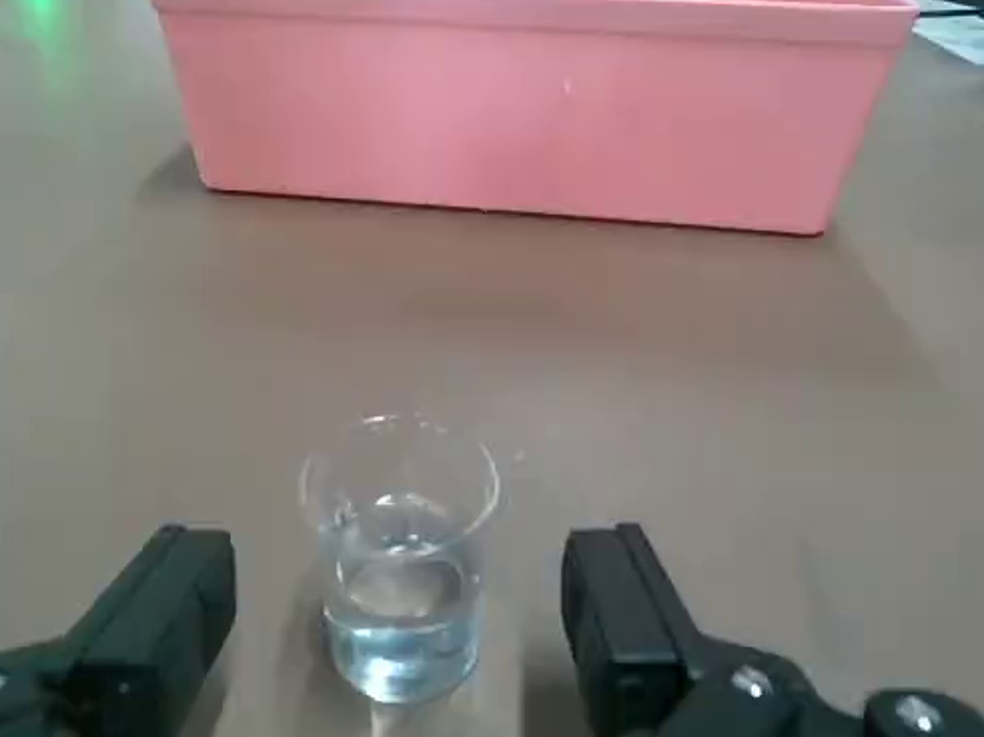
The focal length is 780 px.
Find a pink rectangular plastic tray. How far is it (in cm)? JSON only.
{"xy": [592, 73], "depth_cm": 32.1}
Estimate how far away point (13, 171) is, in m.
0.400
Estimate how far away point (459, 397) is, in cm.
24.9
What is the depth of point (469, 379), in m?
0.257
